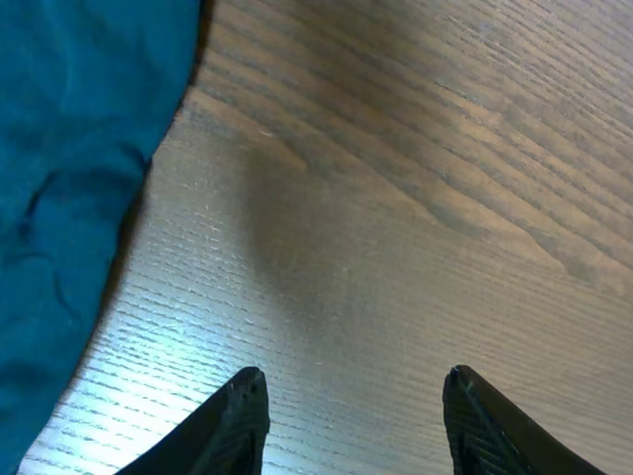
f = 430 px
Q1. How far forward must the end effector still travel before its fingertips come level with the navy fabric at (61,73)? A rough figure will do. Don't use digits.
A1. Ten centimetres.

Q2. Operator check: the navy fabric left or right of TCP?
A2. Left.

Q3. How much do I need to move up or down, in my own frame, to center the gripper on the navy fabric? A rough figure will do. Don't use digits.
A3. Six centimetres up.

